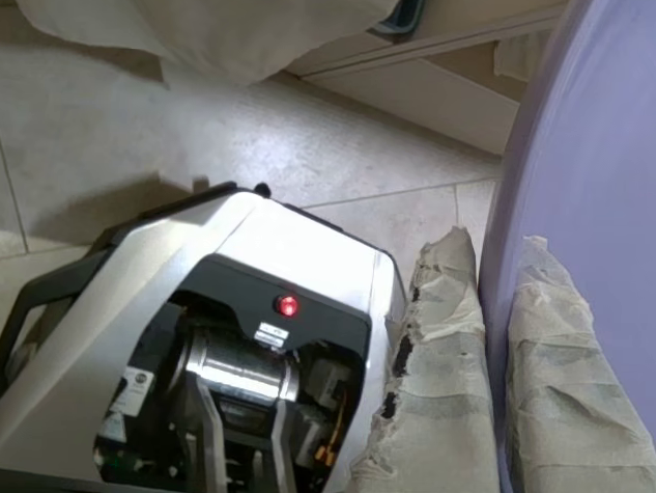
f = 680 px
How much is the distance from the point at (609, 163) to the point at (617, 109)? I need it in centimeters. Around 1.2 centimeters, point to point.
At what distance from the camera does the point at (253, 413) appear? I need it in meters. 0.923 meters or so.
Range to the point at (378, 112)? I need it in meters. About 1.166 meters.
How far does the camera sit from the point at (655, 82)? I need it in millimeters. Maybe 147 millimeters.
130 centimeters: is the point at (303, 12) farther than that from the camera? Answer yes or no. no
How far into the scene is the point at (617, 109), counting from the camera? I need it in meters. It's roughly 0.146 meters from the lens.
